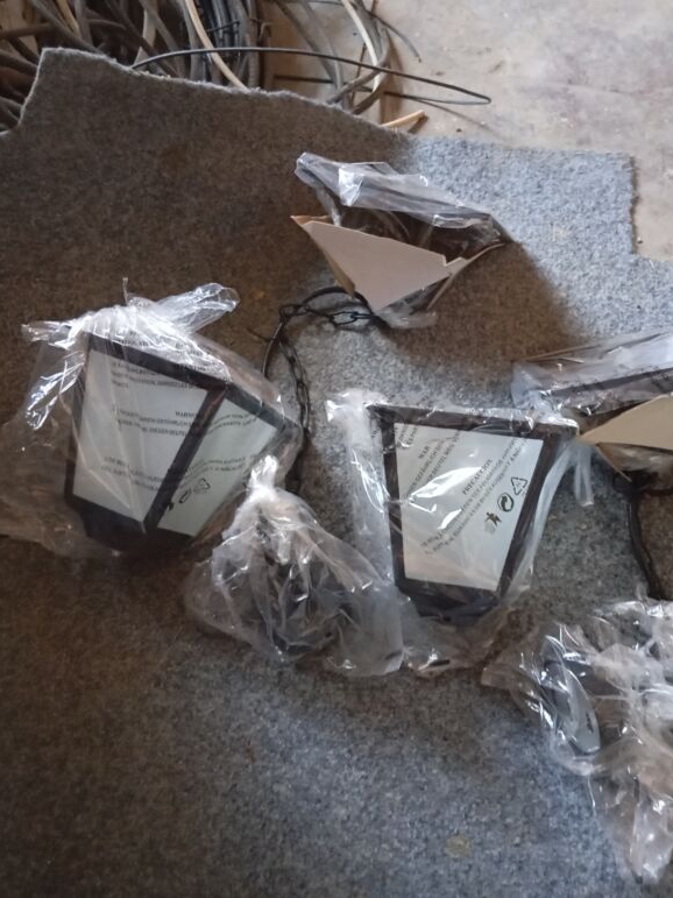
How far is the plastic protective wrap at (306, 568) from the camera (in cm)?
111.5
